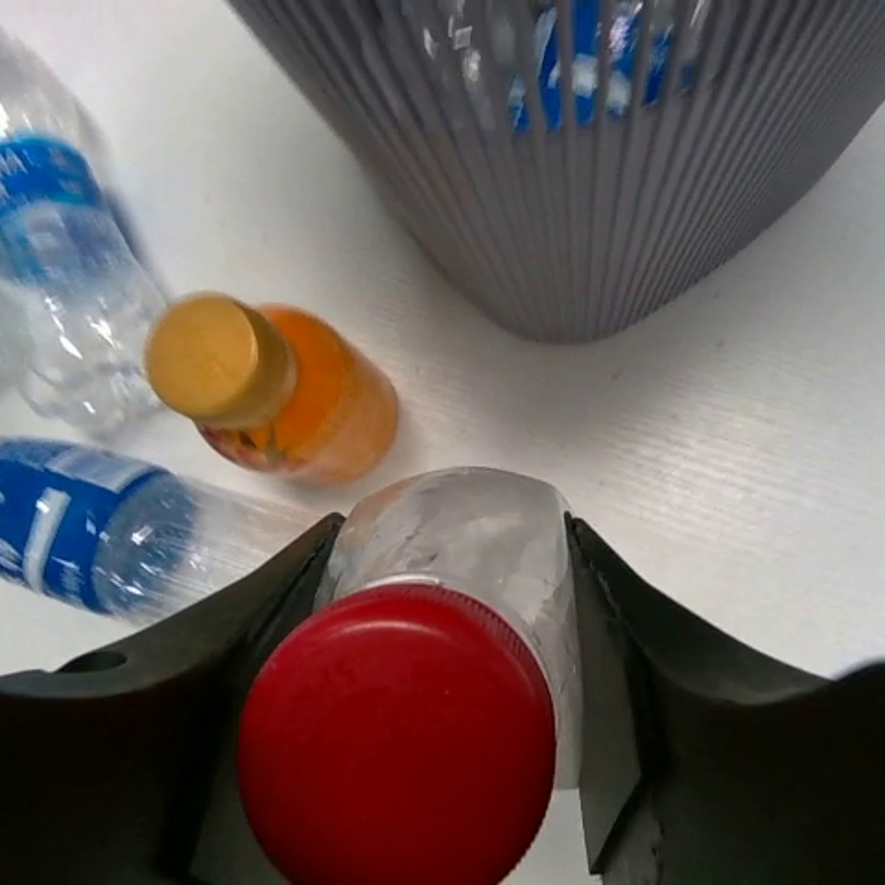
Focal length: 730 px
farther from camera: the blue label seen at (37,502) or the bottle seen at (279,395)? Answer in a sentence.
It's the blue label.
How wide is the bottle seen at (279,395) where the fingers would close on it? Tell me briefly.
Close to 5.8 cm.
